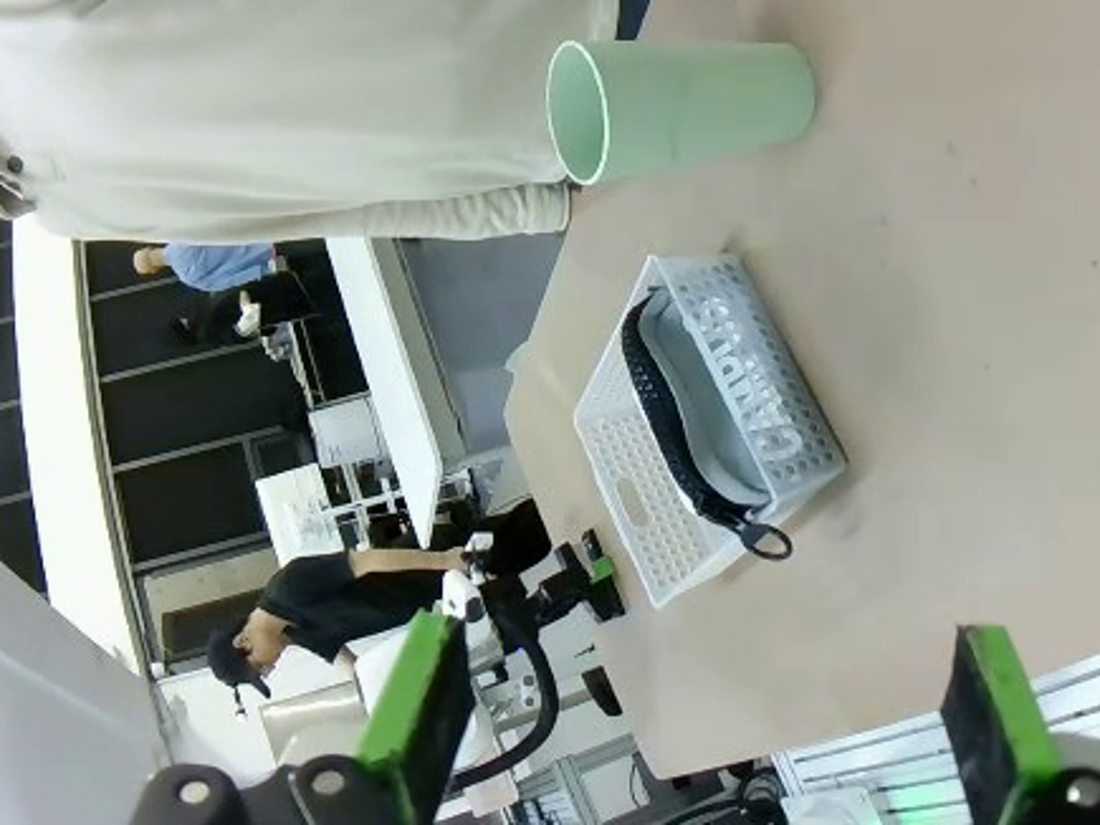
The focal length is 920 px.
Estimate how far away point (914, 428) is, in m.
0.546
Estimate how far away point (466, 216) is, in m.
0.934
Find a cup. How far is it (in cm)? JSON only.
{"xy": [635, 107], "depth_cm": 47.1}
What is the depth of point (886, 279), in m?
0.537
